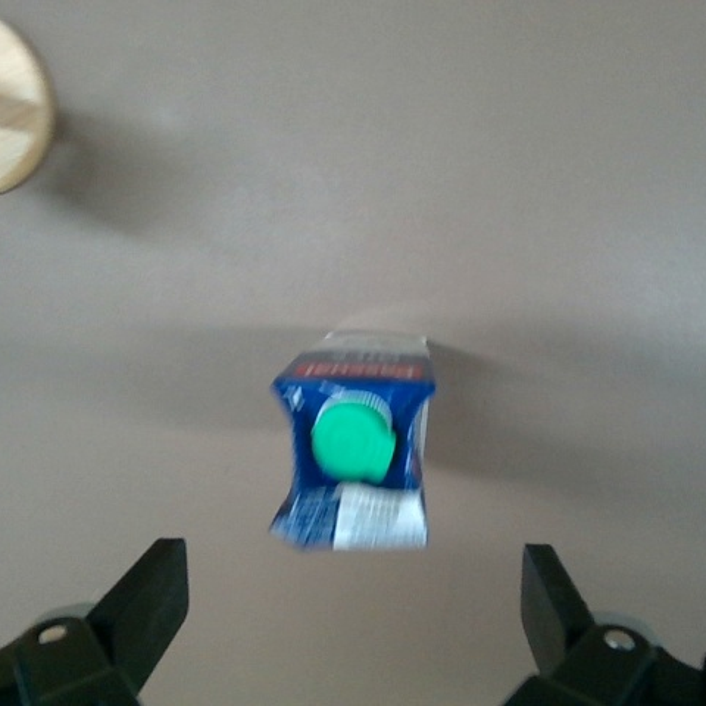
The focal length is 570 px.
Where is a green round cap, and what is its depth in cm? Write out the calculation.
Pixel: (352, 434)
Opposite edges: (312, 438), (394, 443)
Size in the image = sqrt((394 - 312)**2 + (443 - 438)**2) = 82 px
True size ~ 3.4 cm
Distance = focal length * true size / size in the image = 570 * 3.4 / 82 = 23.6 cm
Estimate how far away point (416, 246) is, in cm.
41.9
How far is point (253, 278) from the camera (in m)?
0.42
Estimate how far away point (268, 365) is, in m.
0.43
